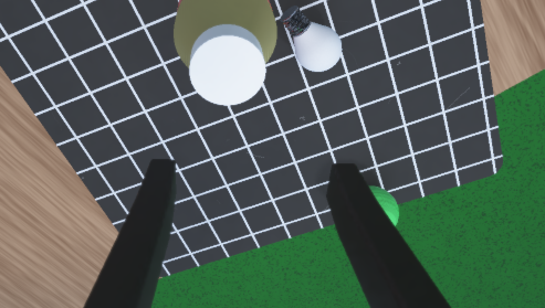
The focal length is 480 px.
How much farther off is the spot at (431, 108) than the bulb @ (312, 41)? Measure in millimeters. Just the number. 67
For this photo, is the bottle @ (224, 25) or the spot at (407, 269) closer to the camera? spot at (407, 269)
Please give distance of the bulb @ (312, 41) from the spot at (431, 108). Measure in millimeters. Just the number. 118
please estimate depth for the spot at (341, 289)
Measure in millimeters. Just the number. 1515
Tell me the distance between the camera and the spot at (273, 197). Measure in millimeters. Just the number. 395
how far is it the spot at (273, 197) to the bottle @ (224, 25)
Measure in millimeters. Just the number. 226
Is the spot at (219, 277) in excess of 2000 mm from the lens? No.
